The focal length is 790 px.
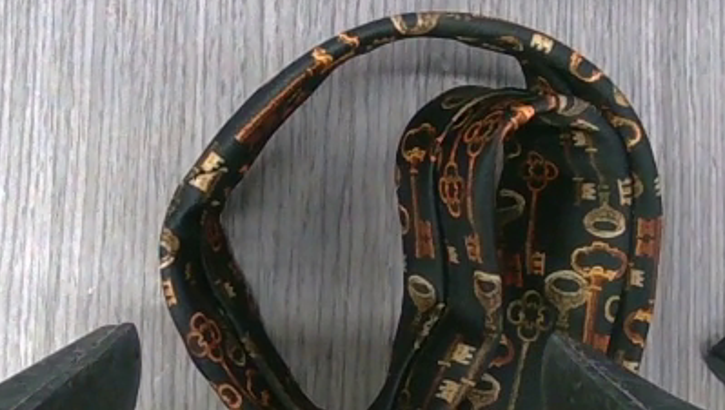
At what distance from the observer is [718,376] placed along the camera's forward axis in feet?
0.661

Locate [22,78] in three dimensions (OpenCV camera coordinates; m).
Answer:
(-0.082, -0.030, 0.190)

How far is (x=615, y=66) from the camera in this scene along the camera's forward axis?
0.692ft

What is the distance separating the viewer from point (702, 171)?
21.1cm

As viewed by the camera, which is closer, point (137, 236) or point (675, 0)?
point (137, 236)

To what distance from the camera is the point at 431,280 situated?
0.574 ft

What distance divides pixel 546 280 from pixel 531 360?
1.9 cm

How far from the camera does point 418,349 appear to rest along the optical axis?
17.8cm

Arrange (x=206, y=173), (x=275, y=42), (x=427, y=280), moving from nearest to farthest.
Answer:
(x=206, y=173) < (x=427, y=280) < (x=275, y=42)

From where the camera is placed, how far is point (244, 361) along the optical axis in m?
0.172

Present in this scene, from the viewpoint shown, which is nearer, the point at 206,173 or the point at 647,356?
the point at 206,173

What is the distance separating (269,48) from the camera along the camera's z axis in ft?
0.653

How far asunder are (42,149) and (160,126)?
0.029m

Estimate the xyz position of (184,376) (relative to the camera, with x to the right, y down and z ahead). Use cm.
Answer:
(-4.3, 4.2, 18.7)

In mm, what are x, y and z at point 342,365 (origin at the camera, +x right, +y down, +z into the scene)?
(-5, 40, 192)

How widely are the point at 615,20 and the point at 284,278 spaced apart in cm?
11.1

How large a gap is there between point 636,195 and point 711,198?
46 mm

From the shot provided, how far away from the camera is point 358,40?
16.1 centimetres

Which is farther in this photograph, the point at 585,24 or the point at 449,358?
the point at 585,24

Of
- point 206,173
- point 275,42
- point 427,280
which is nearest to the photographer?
point 206,173

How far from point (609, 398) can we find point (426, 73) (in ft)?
0.375

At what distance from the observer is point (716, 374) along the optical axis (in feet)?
0.661
